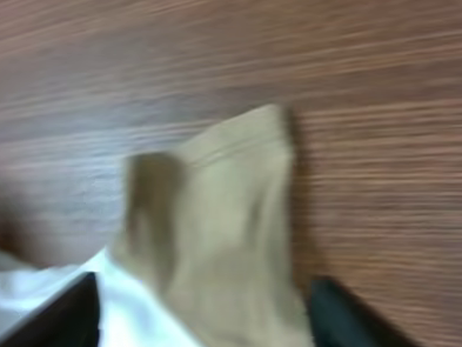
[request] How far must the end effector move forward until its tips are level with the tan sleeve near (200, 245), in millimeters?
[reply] 55 millimeters forward.
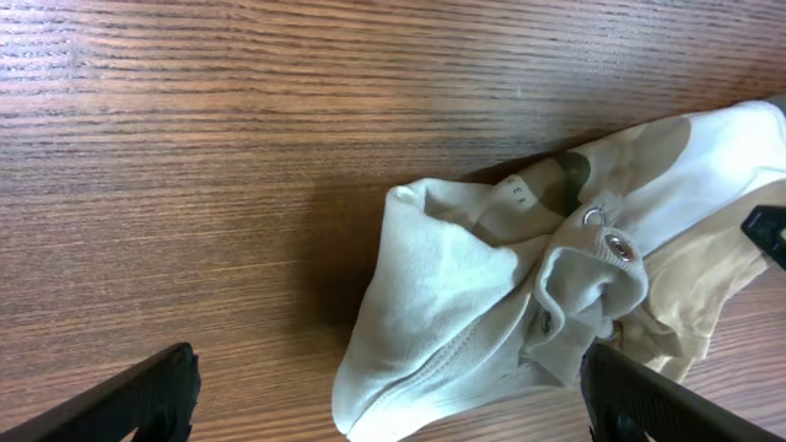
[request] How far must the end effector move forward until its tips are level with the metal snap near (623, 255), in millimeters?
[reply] 53 millimeters forward.
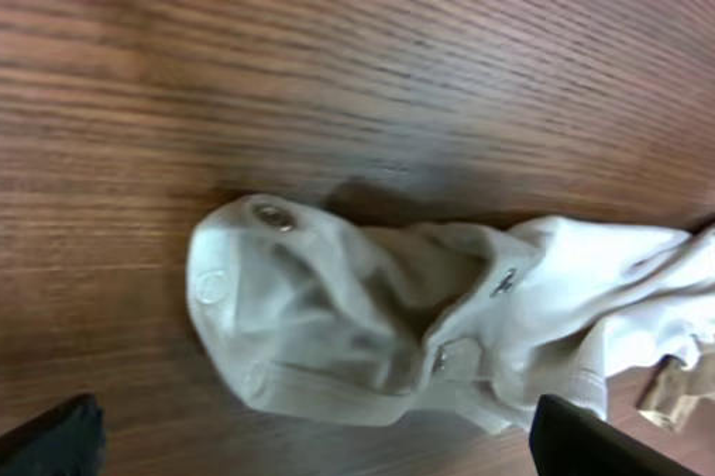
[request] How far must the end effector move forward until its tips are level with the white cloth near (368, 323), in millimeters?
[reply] 38 millimeters forward.
